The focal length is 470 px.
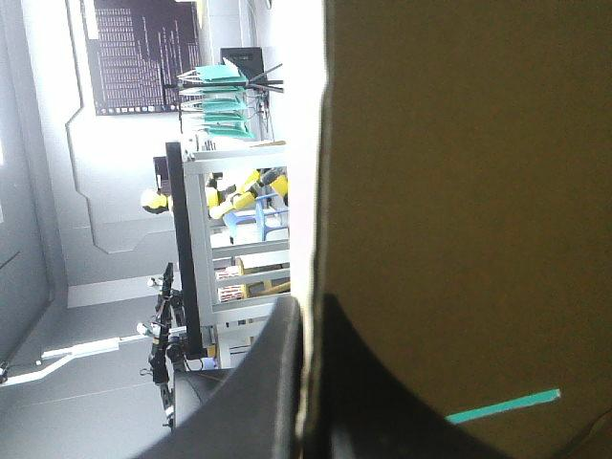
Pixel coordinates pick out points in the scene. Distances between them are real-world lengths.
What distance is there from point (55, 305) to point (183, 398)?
379.8 centimetres

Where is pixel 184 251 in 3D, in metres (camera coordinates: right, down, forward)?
(-0.443, 0.169, 1.772)

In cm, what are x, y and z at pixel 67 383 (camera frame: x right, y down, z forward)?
(-179.9, 136.6, 366.2)

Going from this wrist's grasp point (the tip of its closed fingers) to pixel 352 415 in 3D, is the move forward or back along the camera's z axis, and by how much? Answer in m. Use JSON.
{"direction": "back", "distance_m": 0.052}

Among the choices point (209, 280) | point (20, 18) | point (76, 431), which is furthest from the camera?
point (20, 18)

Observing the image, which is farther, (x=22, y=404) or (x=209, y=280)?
(x=22, y=404)

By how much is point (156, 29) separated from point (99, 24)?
0.527 metres

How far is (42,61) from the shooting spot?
460.9cm

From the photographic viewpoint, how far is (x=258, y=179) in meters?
3.655

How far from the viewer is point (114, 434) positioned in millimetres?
3255

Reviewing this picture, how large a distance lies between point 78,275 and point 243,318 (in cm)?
371.7

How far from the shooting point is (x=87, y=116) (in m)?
4.793

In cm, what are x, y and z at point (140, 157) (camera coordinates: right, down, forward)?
(-170.8, -51.3, 499.8)

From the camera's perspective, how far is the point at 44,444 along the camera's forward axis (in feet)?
10.369

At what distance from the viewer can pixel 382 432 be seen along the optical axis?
6.3 cm

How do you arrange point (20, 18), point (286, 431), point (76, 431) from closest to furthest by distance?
point (286, 431)
point (76, 431)
point (20, 18)

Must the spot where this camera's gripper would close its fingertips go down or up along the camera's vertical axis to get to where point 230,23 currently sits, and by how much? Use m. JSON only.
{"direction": "up", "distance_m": 1.944}

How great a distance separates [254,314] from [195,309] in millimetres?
263

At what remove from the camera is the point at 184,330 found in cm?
200.7

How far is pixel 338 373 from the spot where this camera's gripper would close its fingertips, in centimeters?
3.9

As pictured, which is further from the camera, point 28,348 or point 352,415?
point 28,348

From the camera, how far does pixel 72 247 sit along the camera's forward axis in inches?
195.49

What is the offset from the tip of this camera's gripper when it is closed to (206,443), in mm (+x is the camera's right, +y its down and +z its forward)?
(-14, -1, -59)

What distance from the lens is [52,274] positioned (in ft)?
16.141

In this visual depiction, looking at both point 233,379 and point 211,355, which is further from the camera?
point 211,355

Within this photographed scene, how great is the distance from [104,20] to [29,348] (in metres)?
3.188

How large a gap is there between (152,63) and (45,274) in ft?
8.014
